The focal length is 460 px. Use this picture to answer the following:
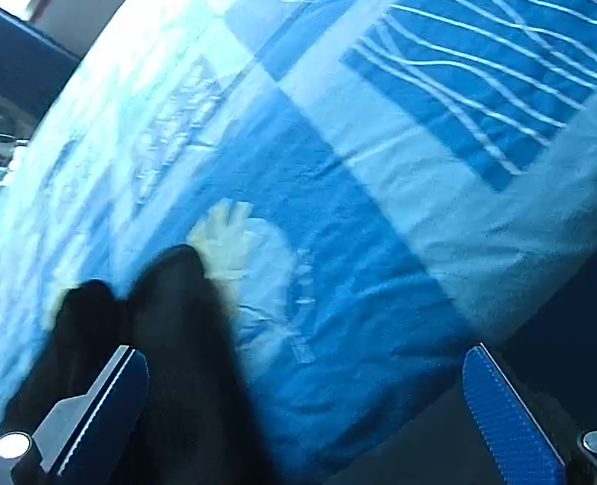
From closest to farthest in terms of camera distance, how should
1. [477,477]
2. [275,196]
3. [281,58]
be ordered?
1. [477,477]
2. [275,196]
3. [281,58]

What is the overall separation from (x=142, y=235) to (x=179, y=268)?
142mm

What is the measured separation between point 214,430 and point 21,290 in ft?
2.13

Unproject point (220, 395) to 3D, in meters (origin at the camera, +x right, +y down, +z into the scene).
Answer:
(-0.035, 0.069, 0.196)

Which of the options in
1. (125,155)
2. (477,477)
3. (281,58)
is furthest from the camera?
(125,155)

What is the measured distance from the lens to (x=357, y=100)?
24.9 centimetres

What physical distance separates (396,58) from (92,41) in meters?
3.01

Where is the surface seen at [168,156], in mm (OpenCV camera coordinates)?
(-121, -79, 407)

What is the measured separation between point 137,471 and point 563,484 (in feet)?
0.61

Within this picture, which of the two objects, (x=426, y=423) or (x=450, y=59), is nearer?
(x=426, y=423)

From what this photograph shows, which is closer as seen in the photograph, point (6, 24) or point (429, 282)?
point (429, 282)

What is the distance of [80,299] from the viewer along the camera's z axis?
0.26m

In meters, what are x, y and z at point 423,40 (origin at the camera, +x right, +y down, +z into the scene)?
(0.069, -0.113, 0.231)

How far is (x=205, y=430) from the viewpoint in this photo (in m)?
0.18

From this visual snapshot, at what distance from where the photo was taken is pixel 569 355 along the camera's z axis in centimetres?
13.2

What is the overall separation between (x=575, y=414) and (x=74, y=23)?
3192 mm

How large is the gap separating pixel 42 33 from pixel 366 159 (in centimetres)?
307.6

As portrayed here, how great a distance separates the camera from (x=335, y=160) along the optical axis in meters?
0.24

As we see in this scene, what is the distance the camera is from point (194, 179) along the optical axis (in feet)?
1.14

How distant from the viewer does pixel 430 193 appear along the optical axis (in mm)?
189

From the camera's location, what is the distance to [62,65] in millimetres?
2530

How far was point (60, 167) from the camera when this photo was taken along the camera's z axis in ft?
2.60

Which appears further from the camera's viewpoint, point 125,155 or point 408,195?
point 125,155
